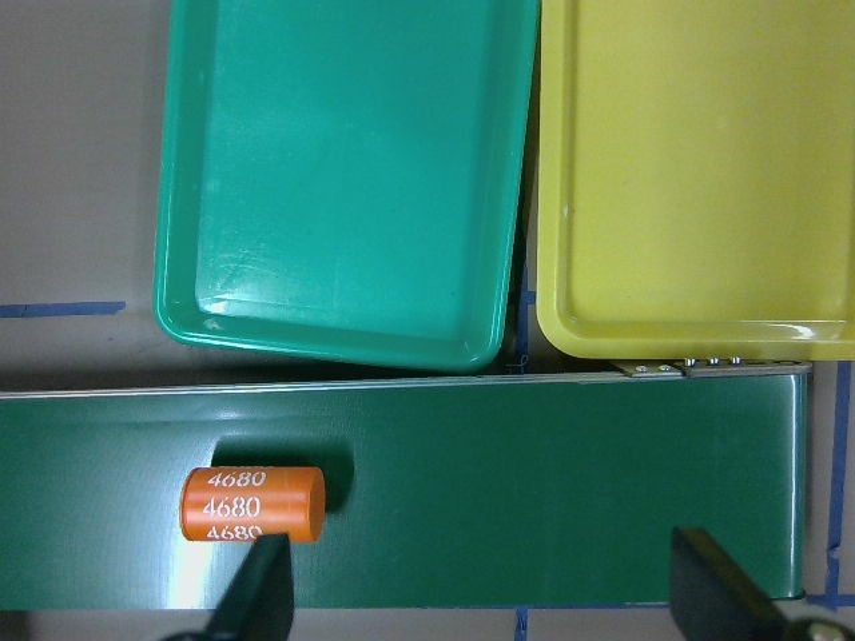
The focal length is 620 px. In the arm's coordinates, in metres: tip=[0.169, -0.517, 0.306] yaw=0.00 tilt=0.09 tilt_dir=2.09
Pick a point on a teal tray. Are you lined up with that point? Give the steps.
Teal tray: pixel (342, 136)
Going straight down, the gripper lands at: (466, 397)
Offset right in the image ≈ -0.086 m
Offset up in the image ≈ 0.184 m
Image right, in the arm's axes = (cos(yaw), sin(yaw)) = (cos(0.00), sin(0.00)) = (1.000, 0.000)
Image up, in the arm's axes = (-sin(yaw), cos(yaw)) = (0.000, 1.000)
Move = offset right × image right + offset up × image up = -0.086 × (1.000, 0.000) + 0.184 × (0.000, 1.000) = (-0.086, 0.184) m
Goal = tip + move = (0.169, -0.517) + (-0.086, 0.184) = (0.083, -0.333) m
Distance to move = √((-0.086)² + 0.184²) = 0.203 m
Lined up (within 0.02 m)? 0.203 ≥ 0.02, so no
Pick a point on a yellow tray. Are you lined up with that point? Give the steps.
Yellow tray: pixel (696, 221)
Going straight down, the gripper lands at: (466, 397)
Offset right in the image ≈ 0.169 m
Offset up in the image ≈ 0.116 m
Image right, in the arm's axes = (cos(yaw), sin(yaw)) = (cos(0.00), sin(0.00)) = (1.000, 0.000)
Image up, in the arm's axes = (-sin(yaw), cos(yaw)) = (0.000, 1.000)
Move = offset right × image right + offset up × image up = 0.169 × (1.000, 0.000) + 0.116 × (0.000, 1.000) = (0.169, 0.116) m
Goal = tip + move = (0.169, -0.517) + (0.169, 0.116) = (0.338, -0.401) m
Distance to move = √(0.169² + 0.116²) = 0.205 m
Lined up (within 0.02 m)? 0.205 ≥ 0.02, so no
